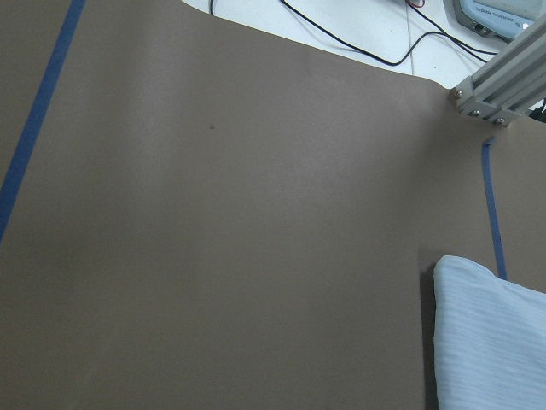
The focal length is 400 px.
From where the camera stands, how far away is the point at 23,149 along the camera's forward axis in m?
0.26

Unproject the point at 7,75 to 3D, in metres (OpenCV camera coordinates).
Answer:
(-0.186, -0.092, 0.276)

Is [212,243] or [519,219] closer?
[212,243]

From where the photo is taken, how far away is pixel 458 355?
11.89 inches

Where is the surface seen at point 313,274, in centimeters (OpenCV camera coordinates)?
(3.0, 5.0, 29.7)

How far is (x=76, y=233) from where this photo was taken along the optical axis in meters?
0.25

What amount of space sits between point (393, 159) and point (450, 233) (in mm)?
84

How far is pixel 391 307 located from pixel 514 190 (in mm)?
201

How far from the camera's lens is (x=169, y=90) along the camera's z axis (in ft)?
1.03

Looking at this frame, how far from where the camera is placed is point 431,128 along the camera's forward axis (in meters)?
0.39

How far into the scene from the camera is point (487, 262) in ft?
1.18

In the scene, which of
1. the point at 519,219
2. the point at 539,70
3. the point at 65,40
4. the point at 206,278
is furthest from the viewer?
the point at 519,219

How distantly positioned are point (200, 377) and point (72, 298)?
9.2cm

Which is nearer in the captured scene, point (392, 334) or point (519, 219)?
point (392, 334)

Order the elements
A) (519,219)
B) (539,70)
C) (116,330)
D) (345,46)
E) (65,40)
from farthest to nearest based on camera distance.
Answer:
1. (345,46)
2. (519,219)
3. (539,70)
4. (65,40)
5. (116,330)

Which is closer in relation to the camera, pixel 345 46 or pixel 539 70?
pixel 539 70

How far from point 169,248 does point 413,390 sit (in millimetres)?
205

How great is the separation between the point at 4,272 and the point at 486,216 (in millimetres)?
389

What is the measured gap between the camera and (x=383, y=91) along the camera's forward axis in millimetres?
391

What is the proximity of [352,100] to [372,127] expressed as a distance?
3.2cm

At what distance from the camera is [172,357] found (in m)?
0.25

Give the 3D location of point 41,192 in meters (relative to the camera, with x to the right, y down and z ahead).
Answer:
(-0.150, -0.010, 0.256)

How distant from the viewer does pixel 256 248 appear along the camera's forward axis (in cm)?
29.0
